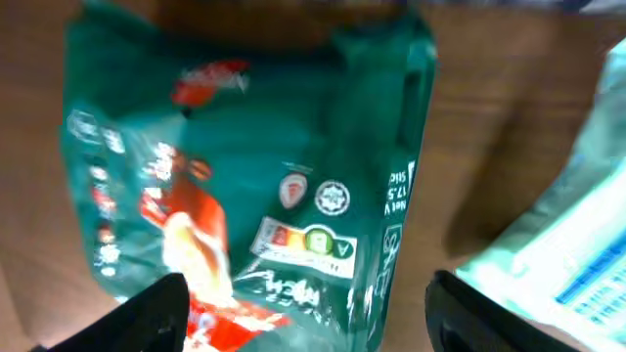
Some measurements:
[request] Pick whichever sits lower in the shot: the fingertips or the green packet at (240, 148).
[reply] In the shot, the fingertips appear lower than the green packet at (240, 148).
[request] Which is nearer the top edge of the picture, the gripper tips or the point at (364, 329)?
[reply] The gripper tips are nearer the top of the picture than the point at (364, 329).
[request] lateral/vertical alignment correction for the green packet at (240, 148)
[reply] 31 millimetres to the left and 23 millimetres up to line up with the green packet at (240, 148).
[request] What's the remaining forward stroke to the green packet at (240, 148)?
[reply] Around 59 millimetres to go.
